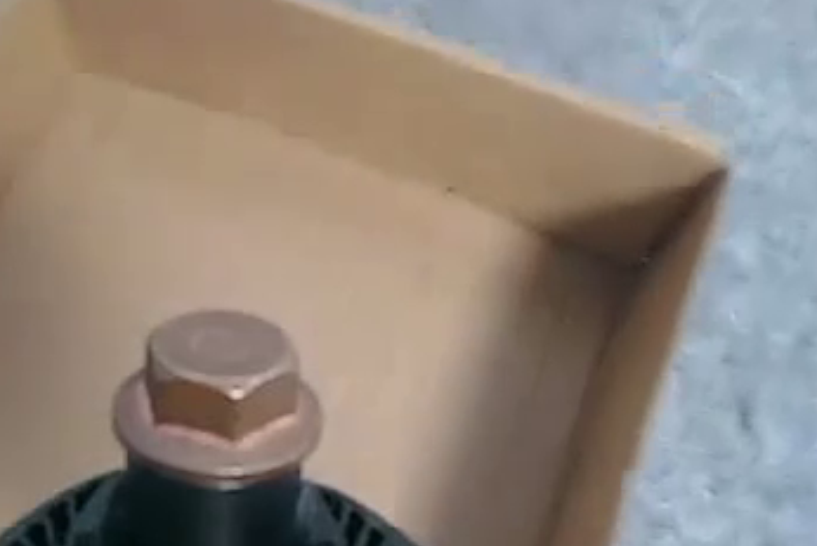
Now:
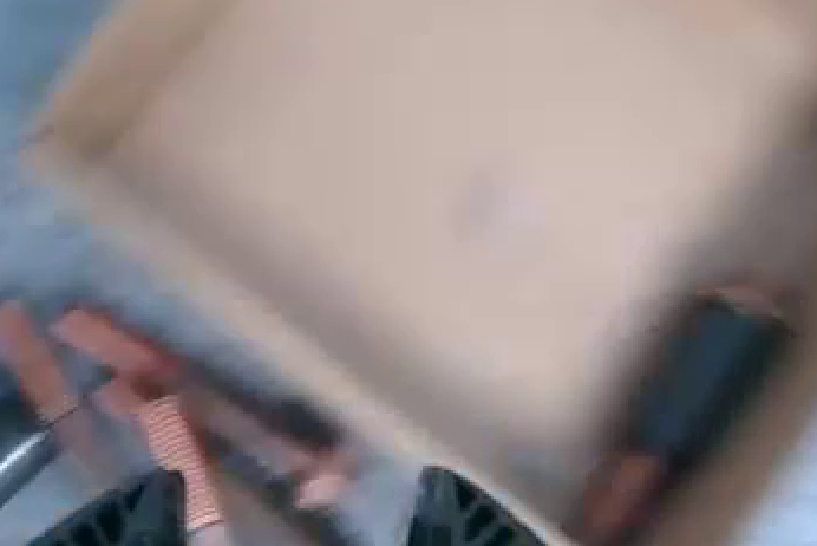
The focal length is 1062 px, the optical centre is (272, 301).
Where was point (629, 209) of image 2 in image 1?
[373, 435]
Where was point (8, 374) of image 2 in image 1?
out of view
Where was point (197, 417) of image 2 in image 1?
out of view
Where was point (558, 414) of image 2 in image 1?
out of view
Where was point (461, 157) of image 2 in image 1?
hidden
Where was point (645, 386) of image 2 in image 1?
out of view
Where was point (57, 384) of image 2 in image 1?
out of view
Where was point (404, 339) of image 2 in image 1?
out of view
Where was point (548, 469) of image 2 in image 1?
out of view
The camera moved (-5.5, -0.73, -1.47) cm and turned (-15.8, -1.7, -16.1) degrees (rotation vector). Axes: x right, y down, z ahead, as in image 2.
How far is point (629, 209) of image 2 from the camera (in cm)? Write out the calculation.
Match in image 1: (373, 435)
Lens distortion: small
Corrected for the turn = (373, 435) rotated by (15.8, 1.7, 16.1) degrees = (405, 172)
Shift in x = 405 - 629 = -224 px
Pixels from centre = 405 - 272 = 133 px
Depth = (focal length * move right - pixels from centre * move ahead) / shift = (1062 * (-5.5) - 133 * (-1.47)) / (-224) = (-5841 - (-195.51)) / (-224) = -5645.49 / (-224) = 25.2 cm
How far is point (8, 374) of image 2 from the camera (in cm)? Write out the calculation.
Match in image 1: out of view, so can't triangulate
Depth ≈ 24.4 cm
